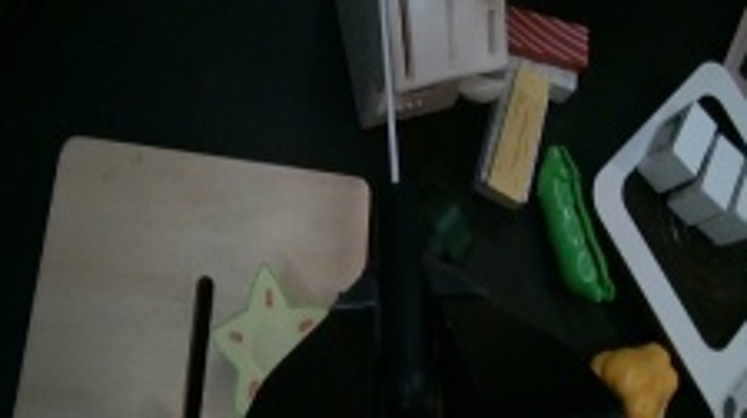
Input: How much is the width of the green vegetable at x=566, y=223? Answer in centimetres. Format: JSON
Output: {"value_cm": 3.3}
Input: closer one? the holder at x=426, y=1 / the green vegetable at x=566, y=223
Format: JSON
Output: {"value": "holder"}
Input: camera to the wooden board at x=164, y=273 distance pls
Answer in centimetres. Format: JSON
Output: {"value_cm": 22.9}
